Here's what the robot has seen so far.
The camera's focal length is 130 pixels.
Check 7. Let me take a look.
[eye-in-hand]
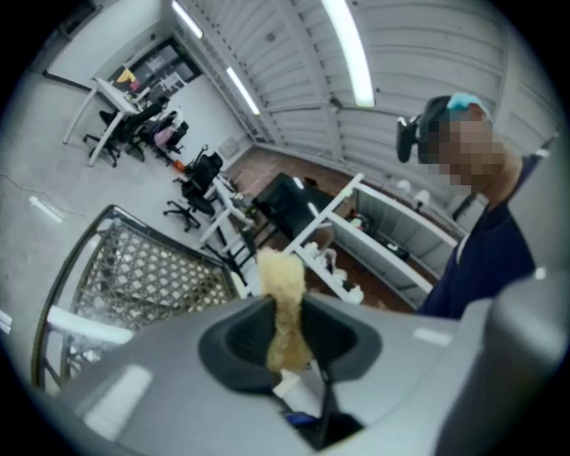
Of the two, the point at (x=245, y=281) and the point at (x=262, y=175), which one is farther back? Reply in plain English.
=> The point at (x=262, y=175) is deeper.
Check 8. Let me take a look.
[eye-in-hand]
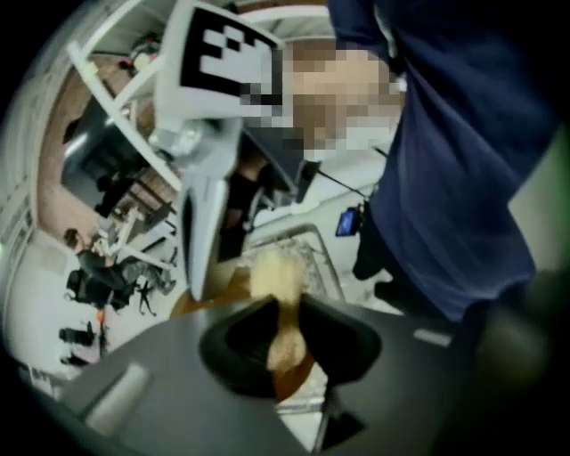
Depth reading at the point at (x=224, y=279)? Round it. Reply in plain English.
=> I'd say 0.1 meters.
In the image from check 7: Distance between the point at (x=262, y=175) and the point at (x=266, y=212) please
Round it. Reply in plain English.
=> Looks like 1.6 meters.
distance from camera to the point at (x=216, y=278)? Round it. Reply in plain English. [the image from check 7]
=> Estimated at 0.5 meters.
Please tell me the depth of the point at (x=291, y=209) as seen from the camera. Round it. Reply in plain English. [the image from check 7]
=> Maybe 1.5 meters.
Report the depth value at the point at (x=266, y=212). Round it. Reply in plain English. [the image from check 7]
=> I'd say 1.7 meters.
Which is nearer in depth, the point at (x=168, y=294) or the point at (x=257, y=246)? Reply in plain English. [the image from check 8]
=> Looks like the point at (x=257, y=246).
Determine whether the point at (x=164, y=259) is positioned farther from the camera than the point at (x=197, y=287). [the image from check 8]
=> yes
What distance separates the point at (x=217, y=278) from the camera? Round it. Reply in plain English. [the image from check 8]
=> Close to 0.1 meters.
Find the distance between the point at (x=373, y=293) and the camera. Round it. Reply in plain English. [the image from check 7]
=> The depth is 1.1 meters.
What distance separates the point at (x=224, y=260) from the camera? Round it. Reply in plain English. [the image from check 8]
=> 0.1 meters from the camera.
